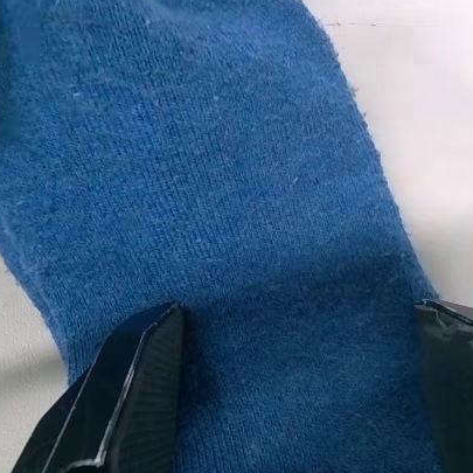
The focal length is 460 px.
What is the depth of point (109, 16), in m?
0.10
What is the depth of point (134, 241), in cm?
9.5
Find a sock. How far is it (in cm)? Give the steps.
Pixel: (155, 146)
Edges: (51, 331), (388, 191)
Size in the image = sqrt((388 - 51)^2 + (331 - 191)^2) = 365 px
Real size ≈ 7.9 cm
Depth = focal length * real size / size in the image = 460 * 7.9 / 365 = 10.0 cm
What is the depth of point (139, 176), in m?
0.10
